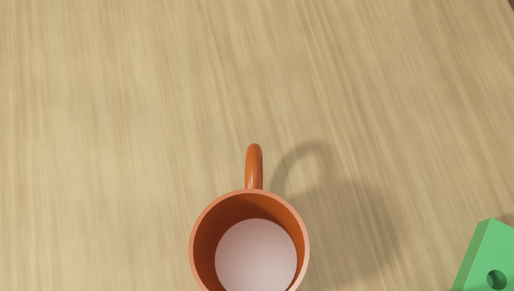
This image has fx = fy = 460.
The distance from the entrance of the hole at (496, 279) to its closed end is 0.9 in.
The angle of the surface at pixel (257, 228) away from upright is 90 degrees.
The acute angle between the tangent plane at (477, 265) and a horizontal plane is 0 degrees.
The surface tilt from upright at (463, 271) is 0 degrees.
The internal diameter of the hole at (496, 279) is 0.5 in.
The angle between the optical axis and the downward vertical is 19 degrees.
